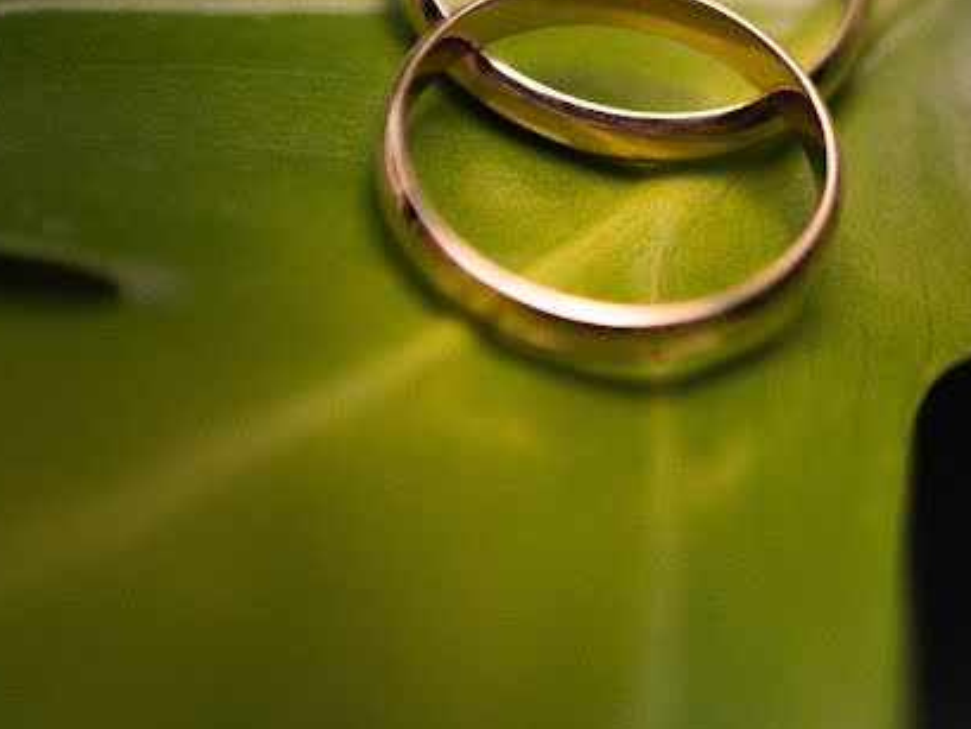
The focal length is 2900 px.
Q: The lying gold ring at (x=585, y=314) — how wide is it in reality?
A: 0.7 in
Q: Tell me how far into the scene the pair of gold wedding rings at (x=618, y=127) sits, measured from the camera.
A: 5.0 in
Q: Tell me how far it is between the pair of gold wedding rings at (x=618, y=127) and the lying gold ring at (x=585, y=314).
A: 0.5 in
